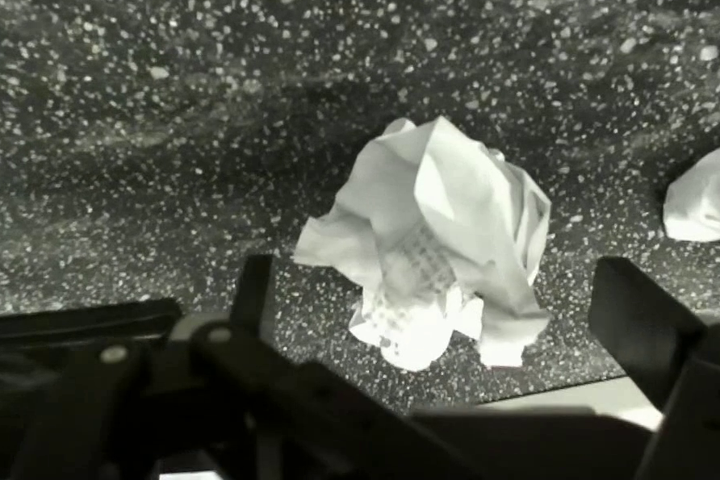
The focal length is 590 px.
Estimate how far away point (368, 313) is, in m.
0.19
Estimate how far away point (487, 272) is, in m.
0.15
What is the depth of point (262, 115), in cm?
19.0
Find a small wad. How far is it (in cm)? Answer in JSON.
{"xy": [450, 205], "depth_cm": 15.3}
